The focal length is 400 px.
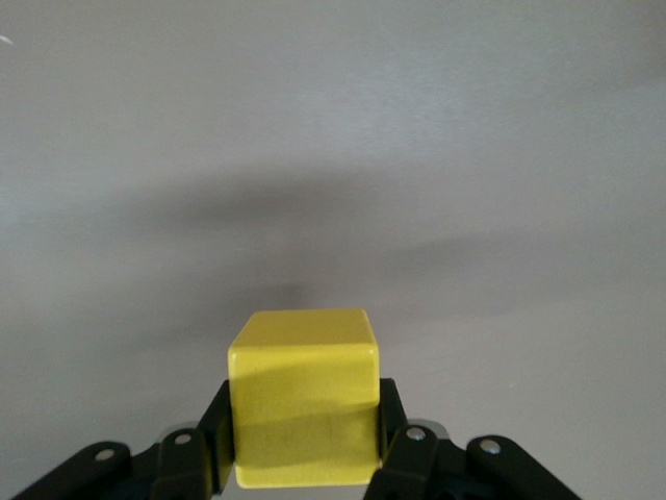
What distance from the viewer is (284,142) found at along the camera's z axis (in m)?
0.244

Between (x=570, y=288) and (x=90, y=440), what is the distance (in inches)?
14.00

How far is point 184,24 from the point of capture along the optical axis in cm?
22.9

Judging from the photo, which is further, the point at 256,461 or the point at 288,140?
the point at 288,140

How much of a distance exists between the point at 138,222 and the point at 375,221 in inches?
5.91

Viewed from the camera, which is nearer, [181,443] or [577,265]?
[181,443]

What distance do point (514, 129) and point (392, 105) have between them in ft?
0.248

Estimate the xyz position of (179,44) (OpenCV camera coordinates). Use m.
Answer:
(-0.090, -0.120, 0.231)

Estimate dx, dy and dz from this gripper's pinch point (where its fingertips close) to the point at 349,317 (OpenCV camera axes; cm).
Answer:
(1.6, -3.2, 0.5)

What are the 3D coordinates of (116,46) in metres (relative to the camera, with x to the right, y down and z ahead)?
(-0.127, -0.119, 0.231)

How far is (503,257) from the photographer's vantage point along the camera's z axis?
261mm

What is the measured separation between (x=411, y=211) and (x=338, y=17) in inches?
4.76

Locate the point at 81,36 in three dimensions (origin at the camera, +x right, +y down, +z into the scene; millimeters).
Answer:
(-146, -124, 230)

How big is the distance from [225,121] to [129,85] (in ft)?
0.195

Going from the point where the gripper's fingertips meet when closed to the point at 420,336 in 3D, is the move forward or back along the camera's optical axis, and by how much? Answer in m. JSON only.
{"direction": "forward", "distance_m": 0.110}

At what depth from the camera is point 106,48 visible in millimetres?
232

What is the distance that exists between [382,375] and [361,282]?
7.2 cm

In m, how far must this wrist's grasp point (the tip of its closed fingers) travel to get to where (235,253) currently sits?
0.125

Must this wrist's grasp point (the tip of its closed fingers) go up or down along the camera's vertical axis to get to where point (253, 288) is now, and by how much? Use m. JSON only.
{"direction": "up", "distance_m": 0.036}

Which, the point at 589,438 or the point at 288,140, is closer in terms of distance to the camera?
the point at 288,140

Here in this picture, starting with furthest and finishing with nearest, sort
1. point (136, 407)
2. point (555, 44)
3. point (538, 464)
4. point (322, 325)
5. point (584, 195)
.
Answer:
point (136, 407)
point (584, 195)
point (555, 44)
point (322, 325)
point (538, 464)

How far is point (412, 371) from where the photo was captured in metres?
0.280

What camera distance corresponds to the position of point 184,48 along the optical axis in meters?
0.232

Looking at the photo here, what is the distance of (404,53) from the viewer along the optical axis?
0.763 ft

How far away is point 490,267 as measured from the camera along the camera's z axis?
0.862 ft

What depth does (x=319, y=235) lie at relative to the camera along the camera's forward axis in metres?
0.258

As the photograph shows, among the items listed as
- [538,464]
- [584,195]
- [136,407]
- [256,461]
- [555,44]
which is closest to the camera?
[538,464]
